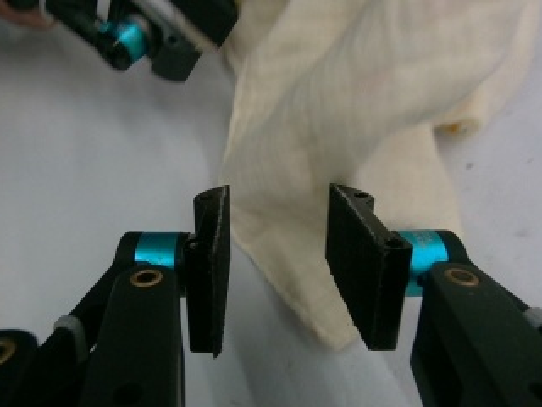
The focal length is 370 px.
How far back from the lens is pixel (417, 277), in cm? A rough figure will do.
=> 8 cm
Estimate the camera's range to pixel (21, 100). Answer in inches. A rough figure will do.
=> 8 in
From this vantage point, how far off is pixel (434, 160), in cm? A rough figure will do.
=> 15 cm
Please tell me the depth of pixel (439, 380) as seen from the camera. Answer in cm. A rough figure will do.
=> 7 cm
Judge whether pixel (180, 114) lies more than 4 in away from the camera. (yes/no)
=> yes
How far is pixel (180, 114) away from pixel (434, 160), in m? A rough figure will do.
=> 0.12 m
